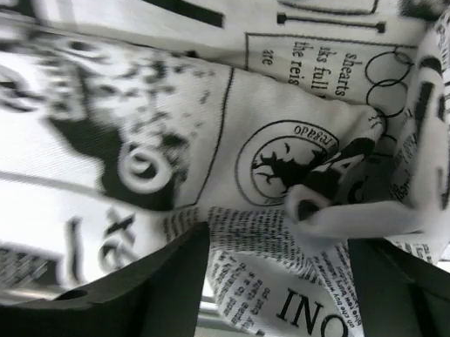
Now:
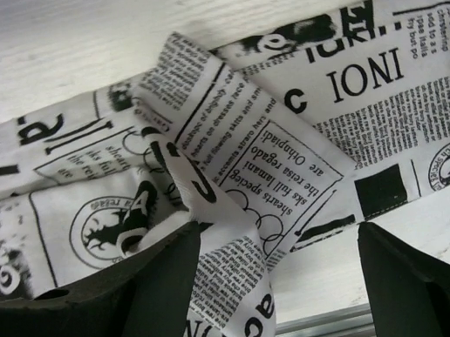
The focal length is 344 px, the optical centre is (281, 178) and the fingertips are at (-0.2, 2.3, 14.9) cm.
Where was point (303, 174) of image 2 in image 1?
out of view
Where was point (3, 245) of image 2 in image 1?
[161, 119]
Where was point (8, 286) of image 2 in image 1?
[147, 181]
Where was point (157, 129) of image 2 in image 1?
[440, 66]
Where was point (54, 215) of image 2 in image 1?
[246, 113]
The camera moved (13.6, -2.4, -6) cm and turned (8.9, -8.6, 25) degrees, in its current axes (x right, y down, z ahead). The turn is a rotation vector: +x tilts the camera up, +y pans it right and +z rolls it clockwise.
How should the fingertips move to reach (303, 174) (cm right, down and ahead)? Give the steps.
In image 1: out of view, so can't triangulate
Estimated depth ≈ 22.3 cm
Right of the camera = (x − centre x) × depth ÷ focal length = (303 − 281) × 22.3 ÷ 344 = 1.4 cm
Down from the camera = (y − centre y) × depth ÷ focal length = (174 − 178) × 22.3 ÷ 344 = -0.3 cm
Offset = (right, down, depth) − fingertips = (1.4, -0.3, 22.3) − (-0.2, 2.3, 14.9) = (1.6, -2.6, 7.4) cm
Is that point where the fingertips would close? no
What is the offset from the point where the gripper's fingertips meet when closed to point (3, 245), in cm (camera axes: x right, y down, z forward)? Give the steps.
In image 1: (161, 119)
Lens distortion: small
Without the rotation = (161, 119) rotated by (-8.9, 8.6, -25) degrees = (214, 215)
Parallax in x = 214 − 3 = 211 px
Pixels from centre = 214 − 281 = -67 px
Depth = (focal length × move right − pixels from centre × move ahead) ÷ parallax = (344 × 13.6 − (-67) × (-6)) ÷ 211 = (4678.4 − 402) ÷ 211 = 4276.4 ÷ 211 = 20.3 cm
Right of the camera ≈ -16.7 cm
Down from the camera ≈ 4.0 cm
Offset = (right, down, depth) − fingertips = (-16.7, 4.0, 20.3) − (-0.2, 2.3, 14.9) = (-16.5, 1.7, 5.4) cm
Is that point where the fingertips would close? no
